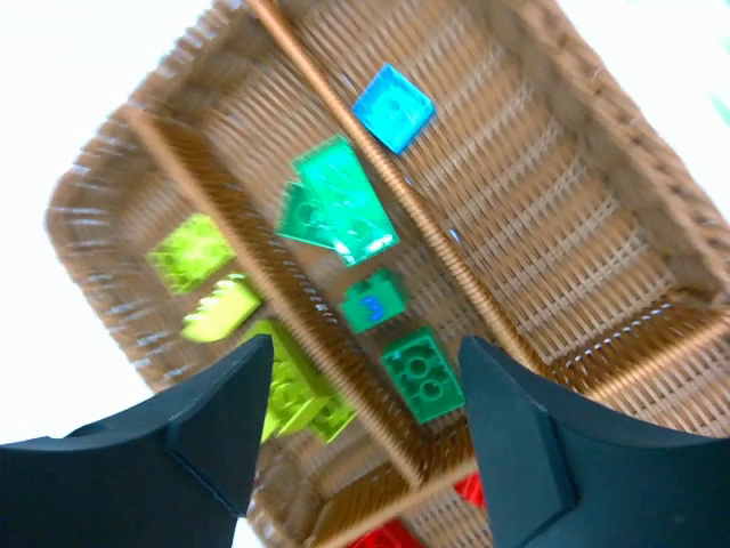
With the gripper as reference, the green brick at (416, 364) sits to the right.
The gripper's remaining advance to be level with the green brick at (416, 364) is 54 mm.
